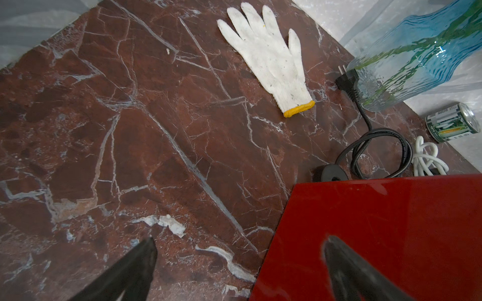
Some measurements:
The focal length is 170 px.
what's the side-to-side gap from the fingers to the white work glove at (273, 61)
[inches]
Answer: 2.3 inches to the right
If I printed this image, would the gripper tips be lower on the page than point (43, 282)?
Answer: no
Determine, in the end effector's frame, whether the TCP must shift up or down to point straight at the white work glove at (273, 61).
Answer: up
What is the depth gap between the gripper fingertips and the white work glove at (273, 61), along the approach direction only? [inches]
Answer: 10.3 inches
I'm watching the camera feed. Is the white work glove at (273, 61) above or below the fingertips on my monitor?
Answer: above
